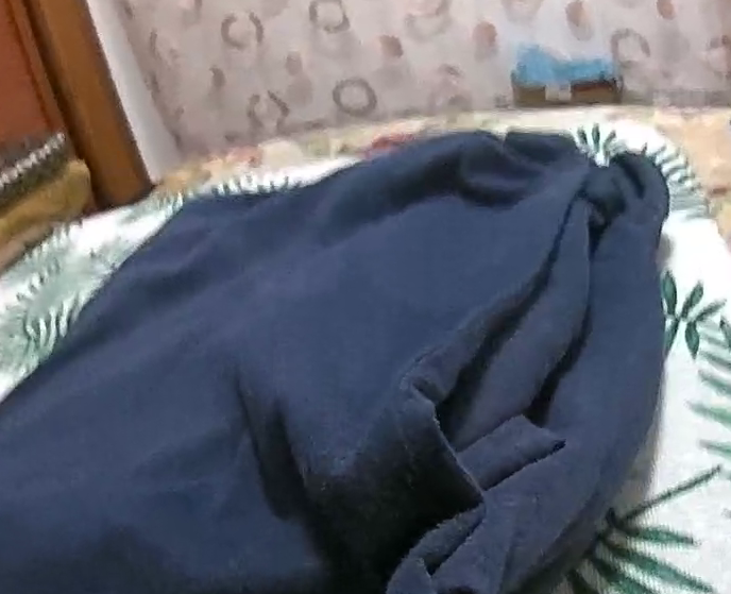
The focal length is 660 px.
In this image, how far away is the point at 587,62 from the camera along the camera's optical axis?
1917 mm

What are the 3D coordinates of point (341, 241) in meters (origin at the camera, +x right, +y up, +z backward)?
(-0.010, 0.024, -0.285)

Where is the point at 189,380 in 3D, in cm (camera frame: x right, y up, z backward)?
(-6.0, -2.7, -21.9)

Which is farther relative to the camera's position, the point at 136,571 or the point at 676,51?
the point at 676,51

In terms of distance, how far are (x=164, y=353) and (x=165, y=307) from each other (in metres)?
0.060

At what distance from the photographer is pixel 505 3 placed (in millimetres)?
1949

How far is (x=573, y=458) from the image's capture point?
0.456 feet

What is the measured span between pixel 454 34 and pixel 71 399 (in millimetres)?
2055

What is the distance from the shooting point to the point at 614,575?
0.136 metres

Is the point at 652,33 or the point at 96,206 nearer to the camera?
the point at 96,206

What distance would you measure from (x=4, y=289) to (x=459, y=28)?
1864 millimetres

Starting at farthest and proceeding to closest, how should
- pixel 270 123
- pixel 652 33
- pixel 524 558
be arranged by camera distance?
pixel 270 123 → pixel 652 33 → pixel 524 558

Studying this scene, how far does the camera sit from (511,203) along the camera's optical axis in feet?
0.856

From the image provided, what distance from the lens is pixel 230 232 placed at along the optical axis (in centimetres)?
34.0

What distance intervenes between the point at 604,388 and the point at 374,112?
7.166 ft

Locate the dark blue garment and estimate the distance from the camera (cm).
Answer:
[250,424], 17.4 cm

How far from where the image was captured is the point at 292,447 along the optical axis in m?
0.150

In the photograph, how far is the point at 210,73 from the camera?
2297 mm
